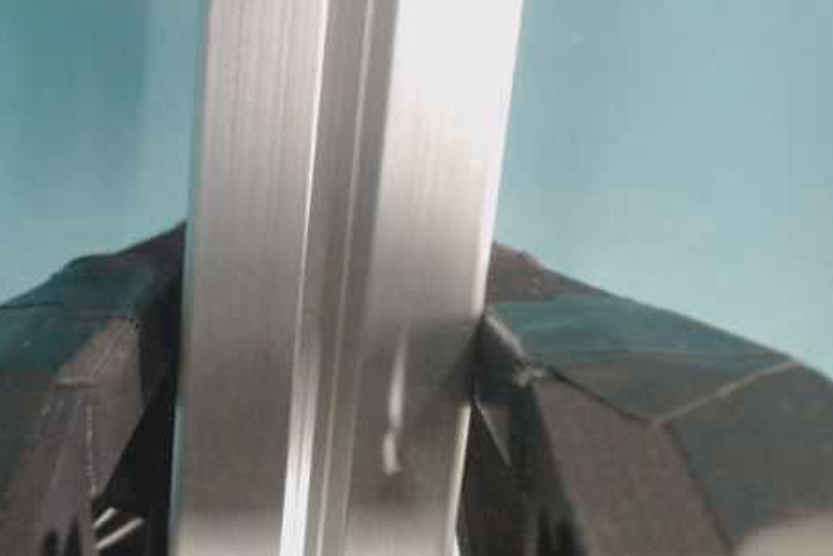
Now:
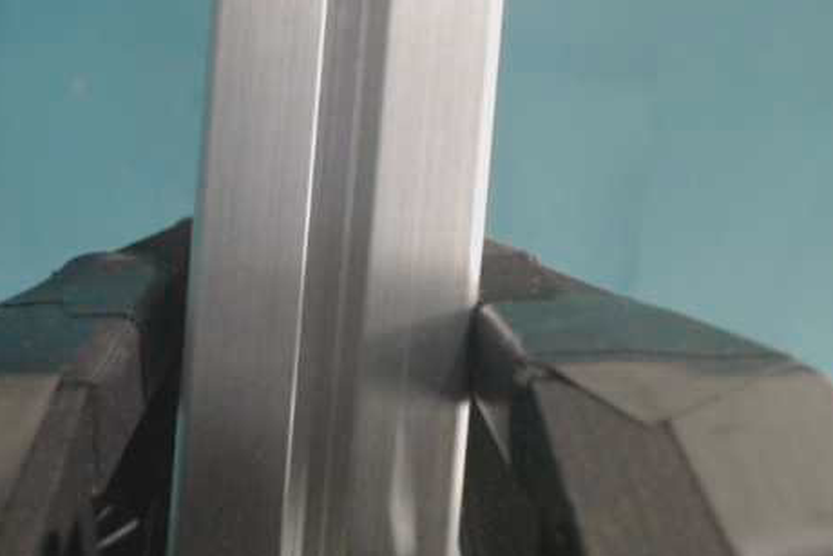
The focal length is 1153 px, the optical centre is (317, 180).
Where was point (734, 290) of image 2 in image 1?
out of view
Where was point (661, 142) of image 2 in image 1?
out of view
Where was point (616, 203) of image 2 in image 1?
[814, 142]
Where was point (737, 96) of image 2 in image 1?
out of view
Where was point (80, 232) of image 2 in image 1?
out of view
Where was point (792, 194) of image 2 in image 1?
out of view
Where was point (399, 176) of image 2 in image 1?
moved
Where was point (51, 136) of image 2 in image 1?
out of view
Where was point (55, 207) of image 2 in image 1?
out of view
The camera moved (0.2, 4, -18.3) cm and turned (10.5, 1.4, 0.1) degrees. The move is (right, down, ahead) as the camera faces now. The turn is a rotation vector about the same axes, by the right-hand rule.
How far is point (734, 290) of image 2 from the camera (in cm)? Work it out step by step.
In image 1: out of view, so can't triangulate
Depth ≈ 52.1 cm
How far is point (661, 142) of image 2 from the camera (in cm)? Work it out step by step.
In image 1: out of view, so can't triangulate
Depth ≈ 51.8 cm
